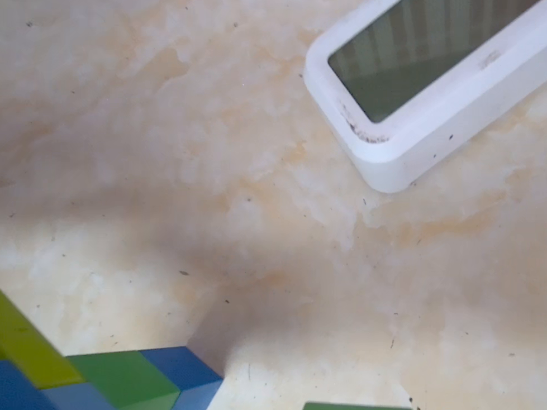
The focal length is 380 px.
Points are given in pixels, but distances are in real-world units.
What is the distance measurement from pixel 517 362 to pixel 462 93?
12.1 cm

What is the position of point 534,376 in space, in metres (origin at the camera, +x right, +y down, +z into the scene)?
(0.123, 0.075, 0.152)

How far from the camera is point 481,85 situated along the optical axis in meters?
0.157

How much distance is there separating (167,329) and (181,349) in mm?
22

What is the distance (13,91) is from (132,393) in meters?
0.279

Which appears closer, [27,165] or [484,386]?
[484,386]

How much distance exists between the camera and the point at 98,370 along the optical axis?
0.163 meters

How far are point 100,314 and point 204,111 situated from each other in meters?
0.139

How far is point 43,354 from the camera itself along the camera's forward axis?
147 mm

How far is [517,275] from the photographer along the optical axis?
0.168 metres

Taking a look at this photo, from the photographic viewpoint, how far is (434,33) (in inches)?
6.78

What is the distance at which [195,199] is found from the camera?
0.253 metres

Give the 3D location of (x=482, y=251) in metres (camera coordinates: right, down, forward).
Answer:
(0.108, 0.022, 0.177)

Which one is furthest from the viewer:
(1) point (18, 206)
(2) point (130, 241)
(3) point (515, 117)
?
(1) point (18, 206)

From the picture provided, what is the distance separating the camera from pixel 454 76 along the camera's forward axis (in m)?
0.161

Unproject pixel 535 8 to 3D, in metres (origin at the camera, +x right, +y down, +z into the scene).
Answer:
(0.115, -0.081, 0.155)

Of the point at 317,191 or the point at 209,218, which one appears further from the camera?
the point at 209,218

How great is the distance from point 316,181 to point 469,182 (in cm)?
8.6

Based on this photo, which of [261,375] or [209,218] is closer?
[261,375]

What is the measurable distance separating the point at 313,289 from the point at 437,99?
11.0 centimetres

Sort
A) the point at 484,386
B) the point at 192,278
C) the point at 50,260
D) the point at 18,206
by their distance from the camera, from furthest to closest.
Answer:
the point at 18,206
the point at 50,260
the point at 192,278
the point at 484,386

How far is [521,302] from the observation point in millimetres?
163

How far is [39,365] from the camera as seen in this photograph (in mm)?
140
